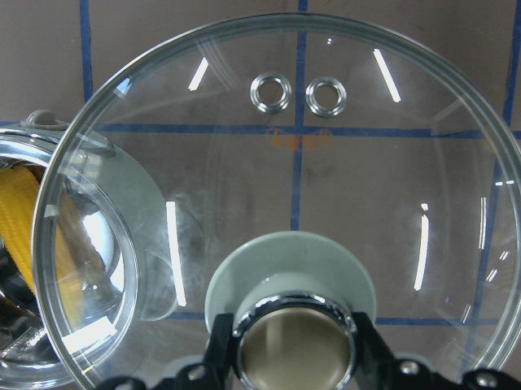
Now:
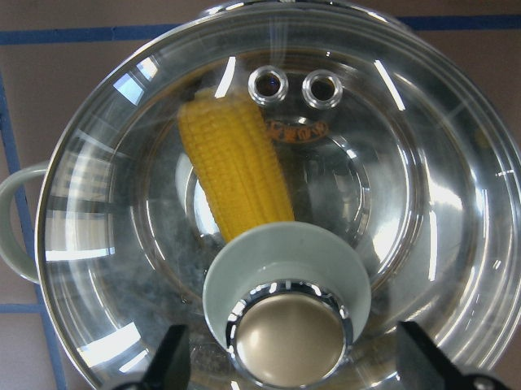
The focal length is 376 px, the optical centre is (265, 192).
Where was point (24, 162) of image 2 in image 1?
out of view
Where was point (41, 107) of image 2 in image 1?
out of view
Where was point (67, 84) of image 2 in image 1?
out of view
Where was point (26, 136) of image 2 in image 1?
out of view
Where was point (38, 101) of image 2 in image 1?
out of view
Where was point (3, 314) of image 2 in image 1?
out of view
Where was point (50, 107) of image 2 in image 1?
out of view
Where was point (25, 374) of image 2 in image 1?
out of view
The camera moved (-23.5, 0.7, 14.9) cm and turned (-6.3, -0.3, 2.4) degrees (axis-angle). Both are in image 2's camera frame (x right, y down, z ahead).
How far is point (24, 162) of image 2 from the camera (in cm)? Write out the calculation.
Match in image 1: out of view, so can't triangulate
Depth by eye ≈ 31.3 cm
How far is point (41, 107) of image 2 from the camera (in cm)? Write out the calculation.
Match in image 1: out of view, so can't triangulate
Depth by eye ≈ 29.9 cm
